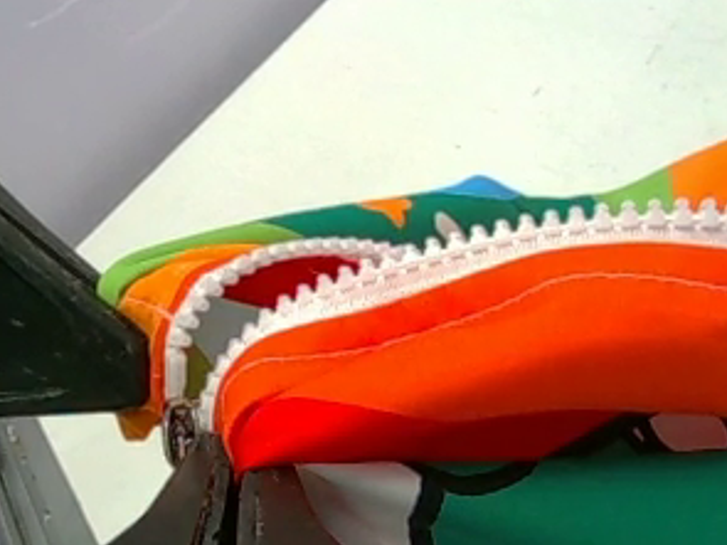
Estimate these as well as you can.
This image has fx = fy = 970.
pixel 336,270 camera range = 157 millimeters.
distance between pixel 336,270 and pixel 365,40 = 606 millimeters.
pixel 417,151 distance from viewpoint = 588 millimeters.
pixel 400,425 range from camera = 128 millimeters.
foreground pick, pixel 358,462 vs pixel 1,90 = Pixel 358,462.
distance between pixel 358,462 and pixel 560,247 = 40 millimeters.
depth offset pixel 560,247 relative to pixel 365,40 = -605 millimeters.
